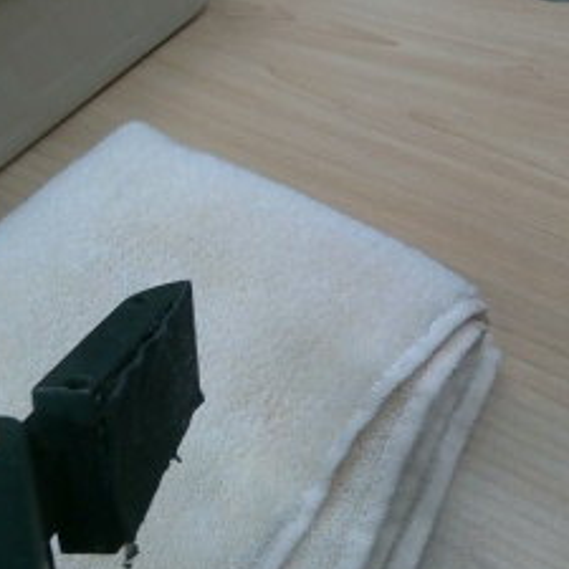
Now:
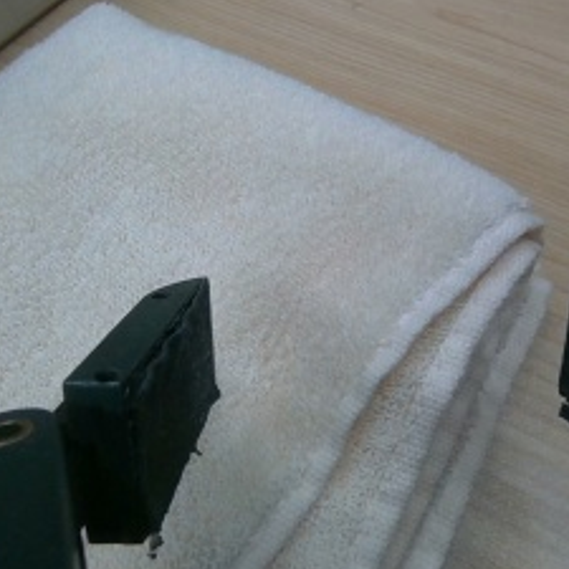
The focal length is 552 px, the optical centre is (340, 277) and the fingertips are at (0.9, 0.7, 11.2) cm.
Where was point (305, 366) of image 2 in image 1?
[299, 423]
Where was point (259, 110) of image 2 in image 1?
[263, 215]
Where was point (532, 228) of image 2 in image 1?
[477, 312]
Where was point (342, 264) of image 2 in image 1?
[328, 341]
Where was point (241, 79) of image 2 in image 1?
[249, 190]
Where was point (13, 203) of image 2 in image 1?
[68, 292]
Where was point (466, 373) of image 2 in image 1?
[426, 427]
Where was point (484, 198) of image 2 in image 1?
[439, 289]
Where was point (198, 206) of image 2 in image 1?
[214, 293]
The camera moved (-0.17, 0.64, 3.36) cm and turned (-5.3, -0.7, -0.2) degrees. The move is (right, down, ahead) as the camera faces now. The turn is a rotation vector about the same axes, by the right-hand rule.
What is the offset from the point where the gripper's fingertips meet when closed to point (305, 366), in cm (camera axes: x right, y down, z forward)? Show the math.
In image 1: (299, 423)
Lens distortion: small
With the camera's turn undone = (299, 423) rotated by (5.3, 0.7, 0.2) degrees = (306, 369)
Parallax in y = 369 − 366 = 3 px, too small to triangulate
Estimated depth ≈ 11.4 cm
Right of the camera = (x − centre x) × depth / focal length = (305 − 340) × 11.4 / 552 = -0.7 cm
Down from the camera = (y − centre y) × depth / focal length = (366 − 277) × 11.4 / 552 = 1.8 cm
From the fingertips = (right, down, depth) − fingertips = (-0.7, 1.8, 11.4) − (0.9, 0.7, 11.2) = (-1.6, 1.1, 0.2) cm
If I closed now, would that point be between the fingertips? maybe
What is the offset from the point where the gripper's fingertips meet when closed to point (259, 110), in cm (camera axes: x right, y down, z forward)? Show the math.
In image 1: (263, 215)
Lens distortion: small
With the camera's turn undone = (263, 215) rotated by (5.3, 0.7, 0.2) degrees = (269, 162)
Parallax in y = 162 − 110 = 52 px
Pixels from centre = 162 − 277 = -115 px
Depth = (focal length × move down − pixels from centre × move ahead) / parallax = (552 × 0.64 − (-115) × 3.36) / 52 = (353.28 − (-386.4)) / 52 = 739.68 / 52 = 14.2 cm
Right of the camera = (x − centre x) × depth / focal length = (259 − 340) × 14.2 / 552 = -2.1 cm
Down from the camera = (y − centre y) × depth / focal length = (110 − 277) × 14.2 / 552 = -4.3 cm
From the fingertips = (right, down, depth) − fingertips = (-2.1, -4.3, 14.2) − (0.9, 0.7, 11.2) = (-3.0, -5.0, 3.0) cm
If I closed now, would that point be between the fingertips? no
